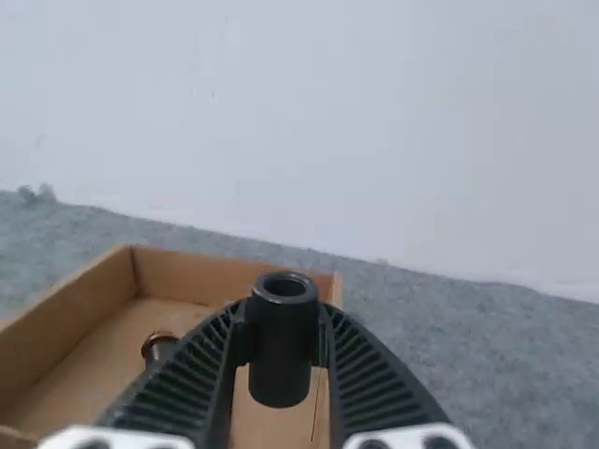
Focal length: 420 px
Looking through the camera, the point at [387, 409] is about 0.081 metres away.
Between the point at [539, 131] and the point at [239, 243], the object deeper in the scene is the point at [239, 243].
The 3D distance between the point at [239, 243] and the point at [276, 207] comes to 0.051 metres.
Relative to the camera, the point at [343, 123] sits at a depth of 0.374 metres.
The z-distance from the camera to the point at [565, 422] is 0.231 metres.
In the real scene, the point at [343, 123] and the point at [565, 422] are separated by 0.268 metres, point to point.
